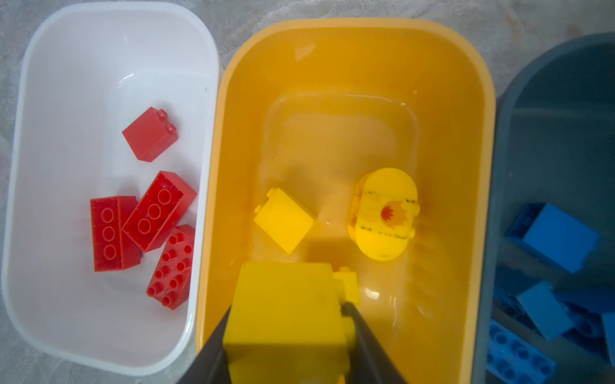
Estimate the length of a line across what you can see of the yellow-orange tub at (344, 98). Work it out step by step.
True span ≈ 16.3 cm
Opposite edges: (209, 182), (486, 208)
Span in the image = √((486 − 209)² + (208 − 182)²) = 278 px
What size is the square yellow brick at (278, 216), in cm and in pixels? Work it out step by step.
True span ≈ 3.8 cm
Opposite edges: (264, 204), (303, 237)
Span in the image = √((303 − 264)² + (237 − 204)²) = 51 px
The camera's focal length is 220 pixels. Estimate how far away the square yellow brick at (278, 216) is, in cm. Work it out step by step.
Depth = focal length × true span ÷ span in the image = 220 × 3.8 ÷ 51 = 16.4 cm
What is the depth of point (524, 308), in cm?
14.3
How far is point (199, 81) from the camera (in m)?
0.209
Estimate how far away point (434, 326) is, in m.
0.144
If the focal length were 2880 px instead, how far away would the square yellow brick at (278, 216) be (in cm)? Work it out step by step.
Depth = focal length × true span ÷ span in the image = 2880 × 3.8 ÷ 51 = 214.6 cm
